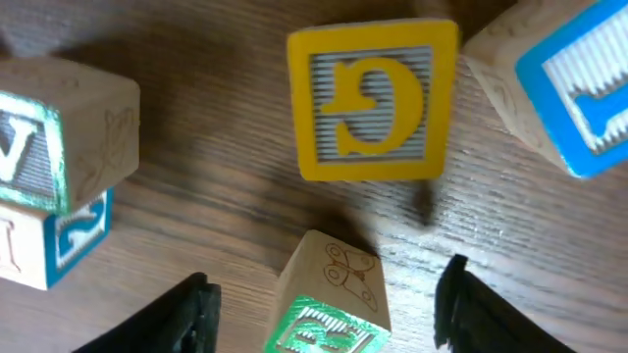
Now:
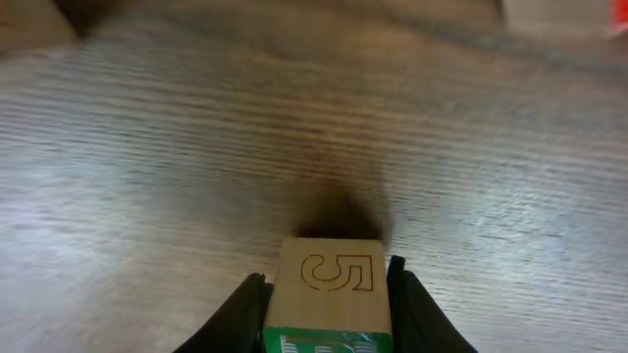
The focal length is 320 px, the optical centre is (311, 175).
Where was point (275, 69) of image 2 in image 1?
out of view
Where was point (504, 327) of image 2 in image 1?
[47, 338]
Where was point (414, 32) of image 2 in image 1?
out of view
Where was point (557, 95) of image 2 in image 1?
out of view
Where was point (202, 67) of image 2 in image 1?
out of view
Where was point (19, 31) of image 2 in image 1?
out of view
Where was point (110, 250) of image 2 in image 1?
out of view
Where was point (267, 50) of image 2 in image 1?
out of view
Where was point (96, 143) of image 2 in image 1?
out of view
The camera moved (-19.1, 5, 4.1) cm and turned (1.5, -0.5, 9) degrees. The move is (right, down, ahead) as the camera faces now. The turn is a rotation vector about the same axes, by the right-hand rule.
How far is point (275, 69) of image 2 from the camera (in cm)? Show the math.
Same point in image 1: out of view, so can't triangulate
Depth by eye ≈ 8.2 cm
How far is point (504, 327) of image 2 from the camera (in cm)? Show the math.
Same point in image 1: (47, 338)
Lens distortion: small
Corrected for the turn = (47, 338) rotated by (-1.5, 0.5, -9) degrees = (77, 387)
Disparity in x = 77 - 504 = -427 px
Pixels from centre = 77 - 311 = -234 px
Depth = (focal length · move right - pixels from centre · move ahead) / disparity = (320 · (-19.1) - (-234) · 4.1) / (-427) = (-6112 - (-959.4)) / (-427) = -5152.6 / (-427) = 12.1 cm
